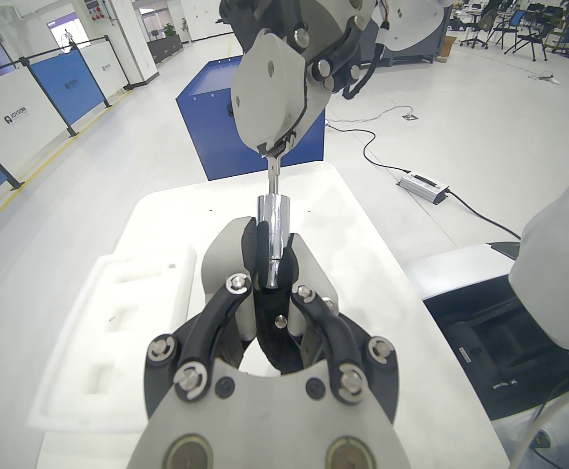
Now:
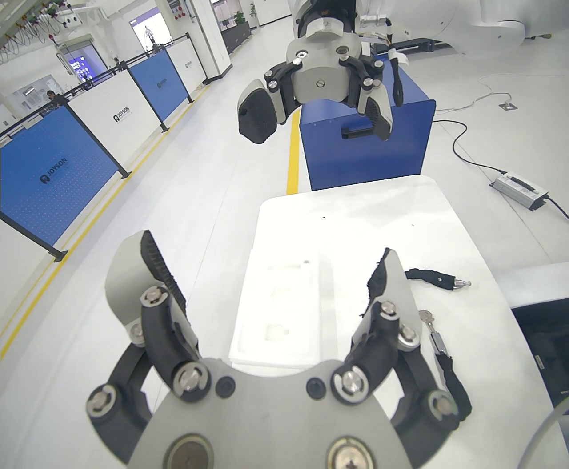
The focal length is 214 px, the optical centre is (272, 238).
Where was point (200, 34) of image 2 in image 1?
[120, 37]
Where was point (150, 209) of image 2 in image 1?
[42, 222]
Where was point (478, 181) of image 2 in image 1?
[386, 181]
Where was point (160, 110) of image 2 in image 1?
[67, 112]
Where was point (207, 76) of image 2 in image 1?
[129, 82]
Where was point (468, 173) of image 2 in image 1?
[378, 174]
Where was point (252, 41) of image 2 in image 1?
[183, 54]
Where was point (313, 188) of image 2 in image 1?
[208, 179]
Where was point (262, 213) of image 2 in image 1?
[138, 210]
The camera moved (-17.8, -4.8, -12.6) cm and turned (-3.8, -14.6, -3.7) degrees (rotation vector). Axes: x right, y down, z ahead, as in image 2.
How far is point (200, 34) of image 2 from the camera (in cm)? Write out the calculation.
Match in image 1: (120, 37)
Lens distortion: too large to triangulate
Estimated depth ≈ 451.4 cm
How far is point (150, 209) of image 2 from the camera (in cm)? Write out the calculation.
Match in image 1: (42, 222)
Lens distortion: too large to triangulate
Estimated depth ≈ 222.9 cm
